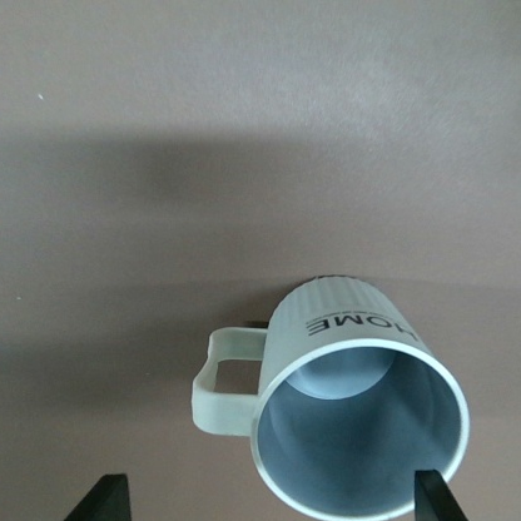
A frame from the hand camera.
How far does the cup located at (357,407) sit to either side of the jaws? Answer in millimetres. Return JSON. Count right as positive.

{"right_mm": 40}

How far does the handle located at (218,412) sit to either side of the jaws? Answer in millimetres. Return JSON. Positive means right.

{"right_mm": -24}

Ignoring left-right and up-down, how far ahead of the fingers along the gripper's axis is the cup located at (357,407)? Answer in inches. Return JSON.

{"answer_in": 4.0}

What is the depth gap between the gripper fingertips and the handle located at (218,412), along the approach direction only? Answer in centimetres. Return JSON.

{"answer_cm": 3.1}

